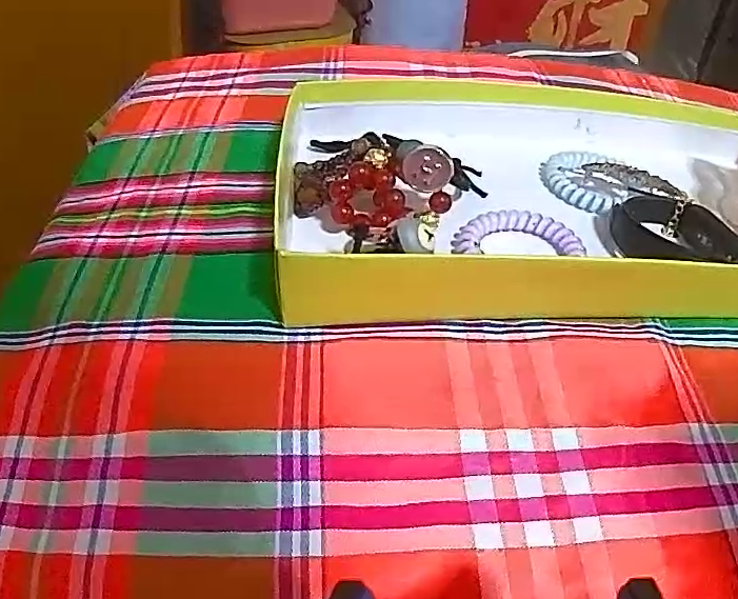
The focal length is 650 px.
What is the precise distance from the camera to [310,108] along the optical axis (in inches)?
13.15

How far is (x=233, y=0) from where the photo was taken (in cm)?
88.8

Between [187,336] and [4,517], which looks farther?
[187,336]

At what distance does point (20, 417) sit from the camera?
20.6 centimetres

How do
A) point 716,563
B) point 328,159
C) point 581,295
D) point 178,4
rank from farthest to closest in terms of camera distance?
point 178,4
point 328,159
point 581,295
point 716,563

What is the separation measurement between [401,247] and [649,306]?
3.95 inches

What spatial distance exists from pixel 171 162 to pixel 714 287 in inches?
10.58

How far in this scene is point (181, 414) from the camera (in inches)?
8.18

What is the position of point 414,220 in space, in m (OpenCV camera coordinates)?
(0.017, -0.030, 0.246)

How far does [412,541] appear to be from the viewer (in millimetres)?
175

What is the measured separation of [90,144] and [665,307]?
1.495 ft

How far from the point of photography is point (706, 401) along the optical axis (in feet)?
0.709

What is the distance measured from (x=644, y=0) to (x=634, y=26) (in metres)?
0.064

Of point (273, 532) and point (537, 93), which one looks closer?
point (273, 532)

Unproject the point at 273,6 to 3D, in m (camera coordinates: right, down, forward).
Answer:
(-0.161, -0.448, 0.913)

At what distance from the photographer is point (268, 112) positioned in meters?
0.369

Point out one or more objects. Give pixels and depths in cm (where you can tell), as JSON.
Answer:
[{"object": "plaid cloth", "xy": [509, 450], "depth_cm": 19.9}, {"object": "shallow yellow box", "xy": [572, 299], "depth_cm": 23.5}, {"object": "purple spiral hair tie", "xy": [514, 234]}, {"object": "black band", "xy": [677, 234]}, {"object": "pale blue spiral tie", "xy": [579, 181]}, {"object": "red bead bracelet", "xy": [366, 199]}]

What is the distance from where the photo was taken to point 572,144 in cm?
34.9
